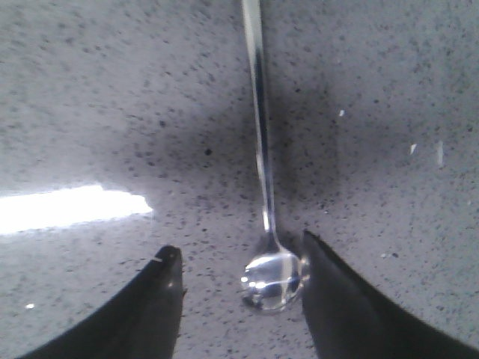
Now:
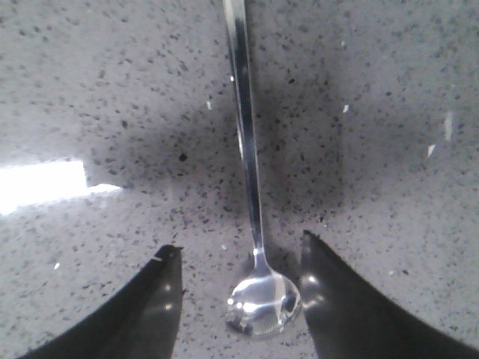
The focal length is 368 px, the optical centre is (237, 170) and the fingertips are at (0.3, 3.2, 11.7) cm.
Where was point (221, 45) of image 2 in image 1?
[241, 61]
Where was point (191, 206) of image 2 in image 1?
[214, 193]
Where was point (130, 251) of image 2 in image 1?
[162, 232]
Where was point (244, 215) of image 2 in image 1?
[257, 202]
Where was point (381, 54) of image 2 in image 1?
[369, 69]
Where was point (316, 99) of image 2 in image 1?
[317, 105]
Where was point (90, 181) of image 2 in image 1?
[132, 171]
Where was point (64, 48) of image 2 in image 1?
[118, 63]
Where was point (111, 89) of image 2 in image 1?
[153, 95]
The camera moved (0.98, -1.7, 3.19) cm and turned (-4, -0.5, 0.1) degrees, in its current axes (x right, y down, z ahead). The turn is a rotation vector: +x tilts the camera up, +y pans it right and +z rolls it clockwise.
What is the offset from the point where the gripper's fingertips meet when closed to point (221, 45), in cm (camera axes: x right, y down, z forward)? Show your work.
Match in image 1: (241, 61)
Lens distortion: small
Without the rotation = (241, 61) rotated by (4, 0.5, -0.1) degrees = (244, 32)
Parallax in x = 244 − 221 = 23 px
Pixels from centre = 244 − 237 = 7 px
Depth = (focal length × move right − pixels from centre × move ahead) / parallax = (368 × 0.98 − 7 × 3.19) / 23 = (360.64 − 22.33) / 23 = 338.31 / 23 = 14.7 cm
Right of the camera = (x − centre x) × depth / focal length = (221 − 237) × 14.7 / 368 = -0.6 cm
Down from the camera = (y − centre y) × depth / focal length = (45 − 170) × 14.7 / 368 = -5.0 cm
From the fingertips = (right, down, depth) − fingertips = (-0.6, -5.0, 14.7) − (0.3, 3.2, 11.7) = (-0.9, -8.2, 3.0) cm
If I closed now, would that point be between the fingertips? no
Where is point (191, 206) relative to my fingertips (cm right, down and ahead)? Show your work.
Match in image 1: (214, 193)
Lens distortion: small
Without the rotation = (214, 193) rotated by (4, 0.5, -0.1) degrees = (217, 167)
Parallax in y = 167 − 206 = -39 px
Pixels from centre = 167 − 170 = -3 px
Depth = (focal length × move down − pixels from centre × move ahead) / parallax = (368 × (-1.7) − (-3) × 3.19) / (-39) = (-625.6 − (-9.57)) / (-39) = -616.03 / (-39) = 15.8 cm
Right of the camera = (x − centre x) × depth / focal length = (191 − 237) × 15.8 / 368 = -2.0 cm
Down from the camera = (y − centre y) × depth / focal length = (206 − 170) × 15.8 / 368 = 1.5 cm
From the fingertips = (right, down, depth) − fingertips = (-2.0, 1.5, 15.8) − (0.3, 3.2, 11.7) = (-2.3, -1.7, 4.1) cm
If I closed now, would that point be between the fingertips? no
